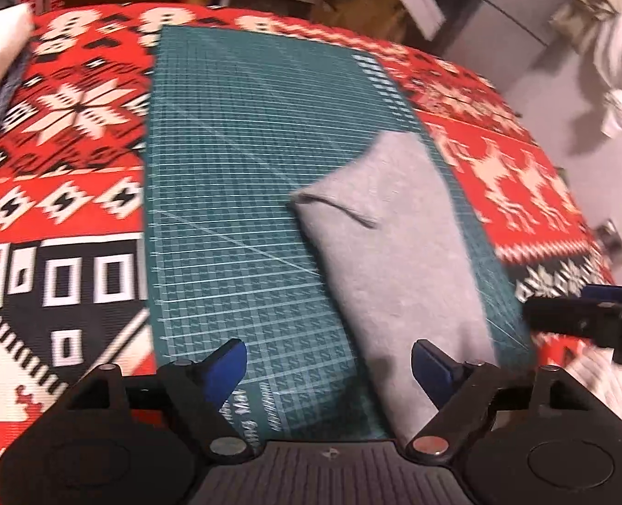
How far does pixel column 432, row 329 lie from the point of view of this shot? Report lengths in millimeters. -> 189 mm
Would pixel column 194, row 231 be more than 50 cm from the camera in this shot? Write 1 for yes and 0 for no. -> 0
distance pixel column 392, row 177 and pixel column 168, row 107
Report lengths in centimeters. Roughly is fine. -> 19 cm
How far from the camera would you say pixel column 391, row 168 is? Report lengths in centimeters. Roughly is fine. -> 24 cm
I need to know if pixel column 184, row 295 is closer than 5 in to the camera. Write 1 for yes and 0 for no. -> 0
